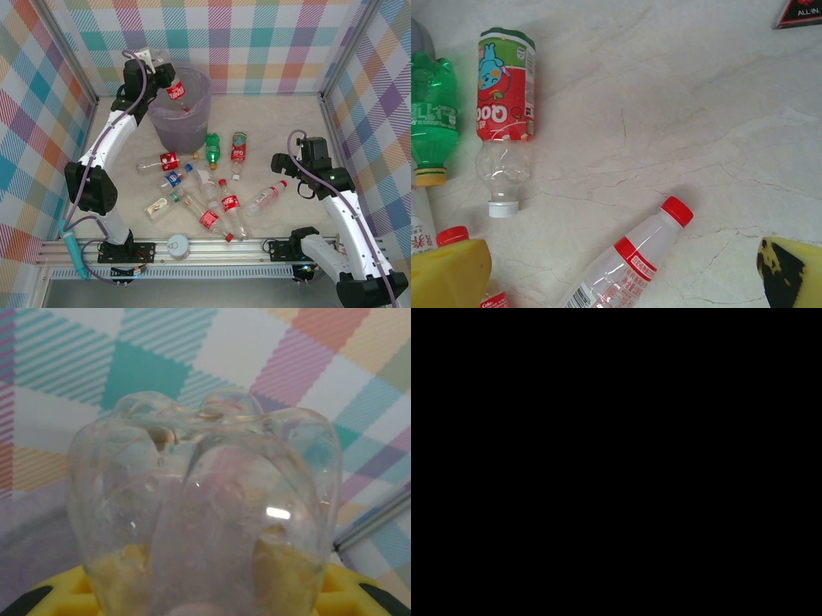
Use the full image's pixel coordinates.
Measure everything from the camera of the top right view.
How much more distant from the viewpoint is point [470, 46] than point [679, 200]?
10.0 centimeters.

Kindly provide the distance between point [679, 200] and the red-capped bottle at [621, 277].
9.9 centimeters

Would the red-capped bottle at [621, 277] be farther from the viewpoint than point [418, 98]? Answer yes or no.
No.

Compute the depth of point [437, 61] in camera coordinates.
33.7 centimeters, roughly.

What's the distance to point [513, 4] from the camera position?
38.2 centimeters.

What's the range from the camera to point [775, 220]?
Looks like 26.1 centimeters.

